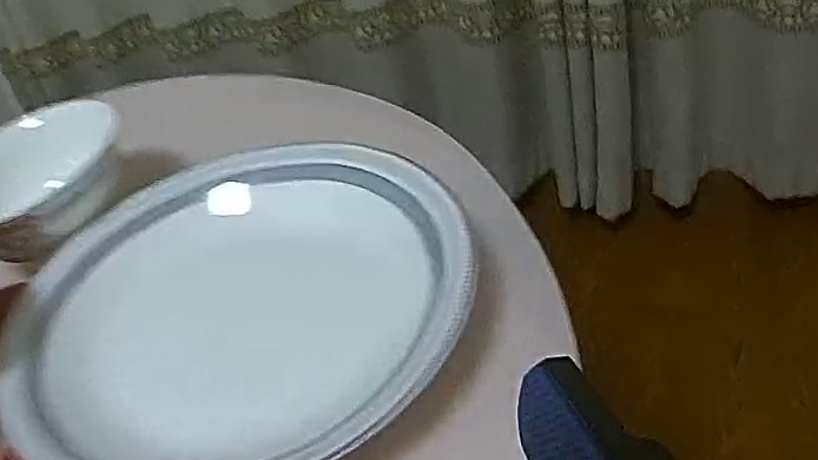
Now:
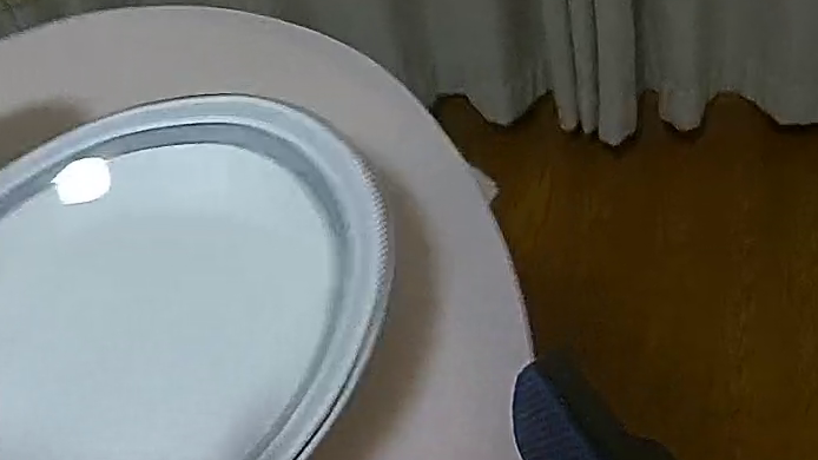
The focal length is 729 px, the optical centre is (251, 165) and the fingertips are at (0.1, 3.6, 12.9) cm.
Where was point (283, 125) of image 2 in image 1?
[385, 168]
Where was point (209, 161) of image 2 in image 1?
[320, 194]
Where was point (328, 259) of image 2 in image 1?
[425, 273]
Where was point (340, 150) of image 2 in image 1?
[435, 189]
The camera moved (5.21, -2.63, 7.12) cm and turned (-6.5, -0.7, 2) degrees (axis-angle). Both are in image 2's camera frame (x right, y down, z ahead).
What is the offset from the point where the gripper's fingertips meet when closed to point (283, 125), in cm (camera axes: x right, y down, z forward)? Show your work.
In image 1: (385, 168)
Lens distortion: small
With the camera's turn undone = (385, 168) rotated by (6.5, 0.7, -2) degrees = (394, 80)
Shift in x = 394 - 283 = 111 px
Pixels from centre = 394 - 251 = 143 px
Depth = (focal length * move right - pixels from centre * move ahead) / shift = (729 * 5.21 - 143 * 7.12) / 111 = (3798.09 - 1018.16) / 111 = 2779.93 / 111 = 25.0 cm
Right of the camera = (x - centre x) * depth / focal length = (283 - 251) * 25.0 / 729 = 1.1 cm
Down from the camera = (y - centre y) * depth / focal length = (125 - 165) * 25.0 / 729 = -1.4 cm
From the fingertips = (right, down, depth) - fingertips = (1.1, -1.4, 25.0) - (0.1, 3.6, 12.9) = (1.0, -5.0, 12.1) cm
If I closed now, would that point be between the fingertips? no
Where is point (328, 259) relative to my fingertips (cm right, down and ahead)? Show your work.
In image 1: (425, 273)
Lens distortion: small
With the camera's turn undone = (425, 273) rotated by (6.5, 0.7, -2) degrees = (435, 184)
Shift in x = 435 - 328 = 107 px
Pixels from centre = 435 - 251 = 184 px
Depth = (focal length * move right - pixels from centre * move ahead) / shift = (729 * 5.21 - 184 * 7.12) / 107 = (3798.09 - 1310.08) / 107 = 2488.01 / 107 = 23.3 cm
Right of the camera = (x - centre x) * depth / focal length = (328 - 251) * 23.3 / 729 = 2.5 cm
Down from the camera = (y - centre y) * depth / focal length = (259 - 165) * 23.3 / 729 = 3.0 cm
From the fingertips = (right, down, depth) - fingertips = (2.5, 3.0, 23.3) - (0.1, 3.6, 12.9) = (2.4, -0.6, 10.4) cm
If I closed now, would that point be between the fingertips? no
